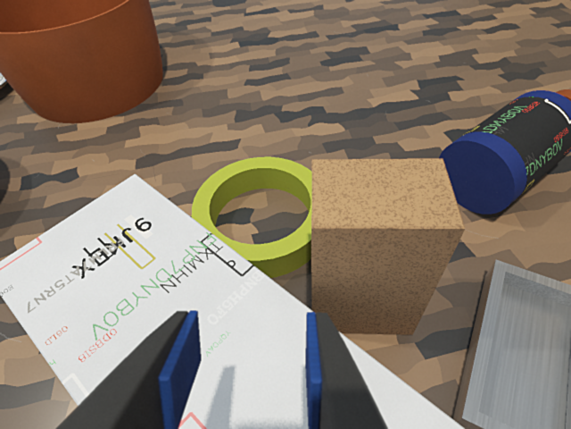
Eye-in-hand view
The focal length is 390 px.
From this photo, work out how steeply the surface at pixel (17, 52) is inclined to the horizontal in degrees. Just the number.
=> 89
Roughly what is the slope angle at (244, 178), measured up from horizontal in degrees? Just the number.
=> 90
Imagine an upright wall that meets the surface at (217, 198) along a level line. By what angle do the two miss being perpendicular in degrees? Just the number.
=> 89
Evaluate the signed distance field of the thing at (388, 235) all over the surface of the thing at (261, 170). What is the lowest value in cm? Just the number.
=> 1.0
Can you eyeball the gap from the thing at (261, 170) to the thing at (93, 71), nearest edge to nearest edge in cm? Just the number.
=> 16.5
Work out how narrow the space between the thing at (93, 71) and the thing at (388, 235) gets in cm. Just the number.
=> 27.4
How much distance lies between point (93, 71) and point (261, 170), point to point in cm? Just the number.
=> 19.7
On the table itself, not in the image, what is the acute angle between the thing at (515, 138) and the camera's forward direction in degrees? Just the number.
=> 55
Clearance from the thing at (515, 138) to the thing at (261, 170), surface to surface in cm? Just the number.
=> 9.2
